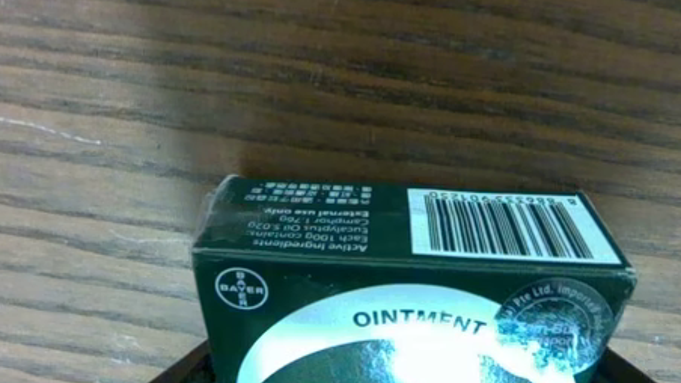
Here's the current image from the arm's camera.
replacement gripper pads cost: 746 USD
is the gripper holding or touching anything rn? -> It looks like the dark jaws at the bottom edge are on either side of the green ointment box, though actual contact isn't clear.
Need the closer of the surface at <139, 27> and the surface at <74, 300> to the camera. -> The closer one is the surface at <139, 27>.
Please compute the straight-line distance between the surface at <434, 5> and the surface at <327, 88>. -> Estimated: 2.2 cm.
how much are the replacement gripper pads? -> 746 USD
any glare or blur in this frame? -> Yes, there's a bright glare spot on the front of the package and the image is a bit soft.
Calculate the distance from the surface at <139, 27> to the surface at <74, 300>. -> About 6.6 cm apart.
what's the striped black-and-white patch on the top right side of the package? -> a barcode
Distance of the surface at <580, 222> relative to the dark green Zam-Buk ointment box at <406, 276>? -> Roughly 3.1 cm.
